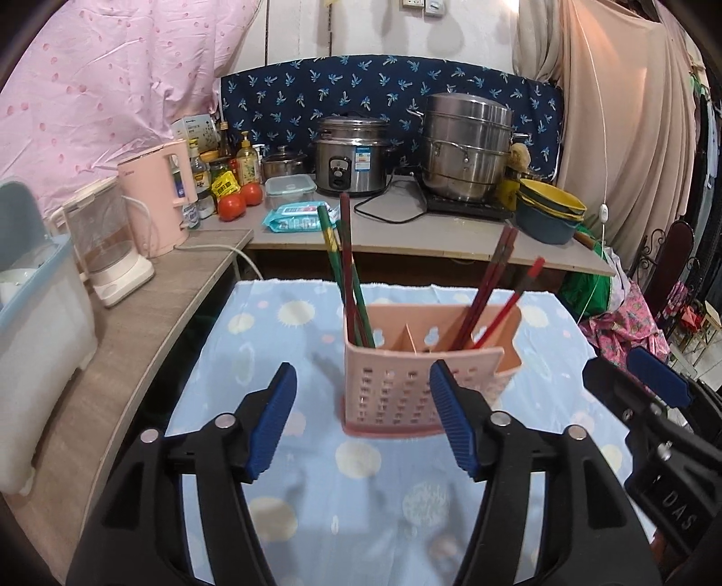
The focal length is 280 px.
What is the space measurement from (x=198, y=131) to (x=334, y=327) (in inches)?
38.38

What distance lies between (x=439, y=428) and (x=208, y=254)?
529 mm

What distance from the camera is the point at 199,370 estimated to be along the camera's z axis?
0.338 metres

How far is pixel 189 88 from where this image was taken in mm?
656

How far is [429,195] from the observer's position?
786mm

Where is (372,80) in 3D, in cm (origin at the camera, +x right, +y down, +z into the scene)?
(4.3, -80.2, 82.3)

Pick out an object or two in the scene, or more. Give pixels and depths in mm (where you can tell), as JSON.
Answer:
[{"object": "rice cooker", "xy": [352, 156], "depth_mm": 765}, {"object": "clear kettle", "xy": [108, 253]}, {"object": "wooden counter", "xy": [136, 325], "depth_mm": 342}, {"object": "back table", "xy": [406, 235], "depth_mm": 655}, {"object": "blue patterned cloth", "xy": [280, 325], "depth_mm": 420}, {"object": "pink perforated utensil holder", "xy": [406, 383], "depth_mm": 234}]

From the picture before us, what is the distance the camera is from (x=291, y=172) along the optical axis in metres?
0.951

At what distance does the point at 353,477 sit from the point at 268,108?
122.4 cm

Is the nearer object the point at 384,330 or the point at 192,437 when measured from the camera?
the point at 192,437

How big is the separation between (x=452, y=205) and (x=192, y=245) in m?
0.702

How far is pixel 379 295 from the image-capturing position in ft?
1.625

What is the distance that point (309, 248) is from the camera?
2.030 ft

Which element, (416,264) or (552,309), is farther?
(416,264)

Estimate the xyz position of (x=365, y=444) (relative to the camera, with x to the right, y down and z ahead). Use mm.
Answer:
(4, 170, 279)

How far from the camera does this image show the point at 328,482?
0.240m

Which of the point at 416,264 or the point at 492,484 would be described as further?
the point at 416,264

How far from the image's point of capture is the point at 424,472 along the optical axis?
0.252 metres
